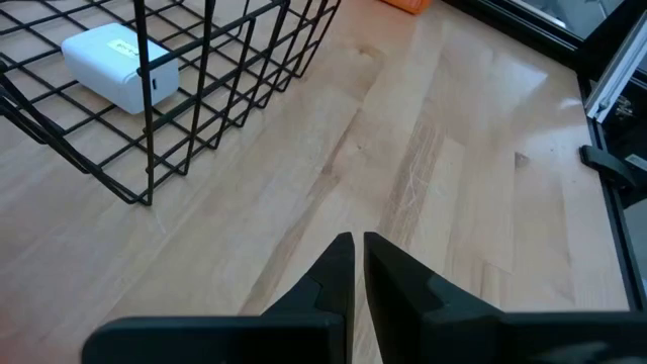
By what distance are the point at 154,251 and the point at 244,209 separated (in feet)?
0.16

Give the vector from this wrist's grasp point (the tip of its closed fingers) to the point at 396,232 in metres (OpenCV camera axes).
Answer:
(0.033, 0.010, 0.091)

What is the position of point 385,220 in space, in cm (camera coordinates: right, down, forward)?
(3.7, 2.2, 20.2)

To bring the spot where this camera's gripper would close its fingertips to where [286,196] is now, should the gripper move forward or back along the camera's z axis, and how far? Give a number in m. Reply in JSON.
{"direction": "forward", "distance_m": 0.082}

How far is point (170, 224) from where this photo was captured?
6.36 inches

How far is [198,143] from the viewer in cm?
19.5

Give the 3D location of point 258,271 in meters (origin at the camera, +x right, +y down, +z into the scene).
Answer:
(-0.034, 0.043, 0.162)

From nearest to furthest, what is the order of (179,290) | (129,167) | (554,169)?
(179,290)
(129,167)
(554,169)

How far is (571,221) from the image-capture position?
0.26 metres

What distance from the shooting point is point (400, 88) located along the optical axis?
0.29 meters

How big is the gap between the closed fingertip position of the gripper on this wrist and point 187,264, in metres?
0.09

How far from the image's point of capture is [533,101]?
1.176ft

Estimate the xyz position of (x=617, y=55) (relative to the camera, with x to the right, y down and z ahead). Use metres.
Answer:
(0.347, -0.155, 0.386)

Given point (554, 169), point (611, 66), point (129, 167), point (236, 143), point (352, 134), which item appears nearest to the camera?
point (129, 167)

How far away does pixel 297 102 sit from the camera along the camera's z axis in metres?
0.24

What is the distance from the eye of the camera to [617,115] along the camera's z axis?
0.47 m

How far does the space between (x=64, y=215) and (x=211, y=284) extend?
0.07m

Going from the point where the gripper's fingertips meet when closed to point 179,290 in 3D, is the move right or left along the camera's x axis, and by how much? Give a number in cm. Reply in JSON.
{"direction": "left", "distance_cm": 7.6}

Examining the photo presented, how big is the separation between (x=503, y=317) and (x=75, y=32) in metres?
0.29

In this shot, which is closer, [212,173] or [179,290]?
[179,290]

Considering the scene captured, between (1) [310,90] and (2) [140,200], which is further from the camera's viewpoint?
(1) [310,90]

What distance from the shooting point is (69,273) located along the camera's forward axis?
0.450 feet

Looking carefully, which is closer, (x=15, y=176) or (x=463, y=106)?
(x=15, y=176)

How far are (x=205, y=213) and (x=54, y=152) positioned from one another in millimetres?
83

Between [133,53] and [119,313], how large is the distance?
13.6 cm

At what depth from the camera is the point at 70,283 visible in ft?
0.44

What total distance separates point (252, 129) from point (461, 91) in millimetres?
221
